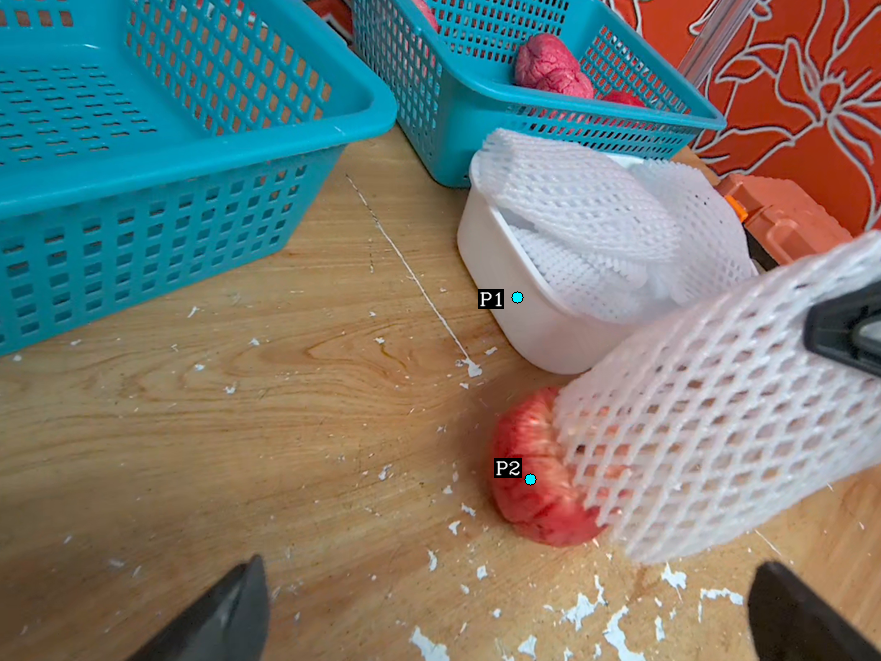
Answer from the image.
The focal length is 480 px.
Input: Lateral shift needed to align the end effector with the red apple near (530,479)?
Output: right: 0.8 cm
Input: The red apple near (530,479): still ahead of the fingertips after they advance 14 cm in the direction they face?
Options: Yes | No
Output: No
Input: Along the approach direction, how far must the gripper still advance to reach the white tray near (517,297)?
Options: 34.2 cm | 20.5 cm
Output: 20.5 cm
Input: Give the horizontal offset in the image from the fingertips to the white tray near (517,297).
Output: right: 0.3 cm
